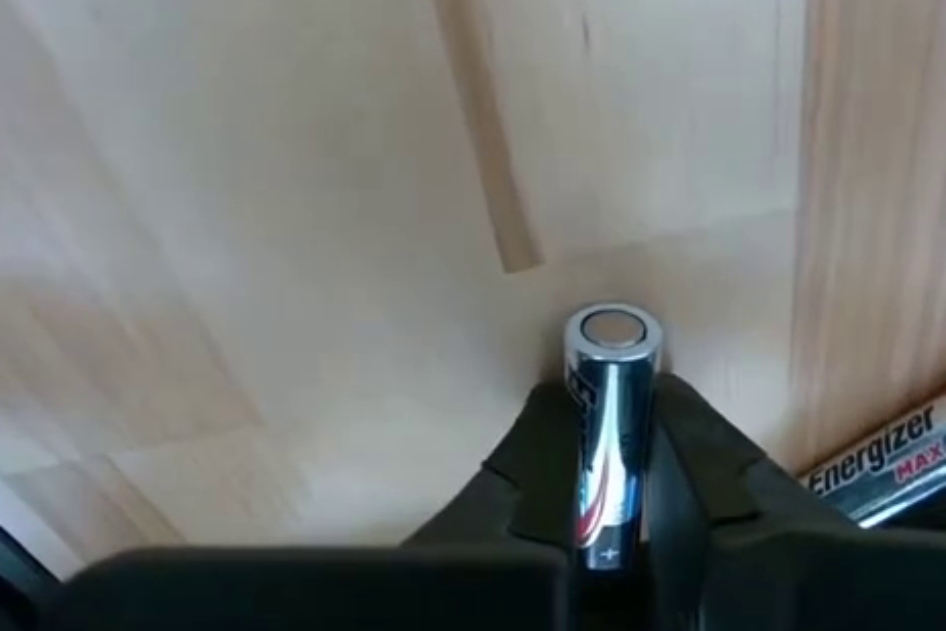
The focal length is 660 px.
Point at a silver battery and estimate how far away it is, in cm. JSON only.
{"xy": [609, 370], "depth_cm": 9.2}
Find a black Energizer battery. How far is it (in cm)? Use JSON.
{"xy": [940, 438], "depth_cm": 11.3}
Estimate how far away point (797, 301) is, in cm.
10.6
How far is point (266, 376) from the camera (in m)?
0.106
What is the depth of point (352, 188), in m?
0.089
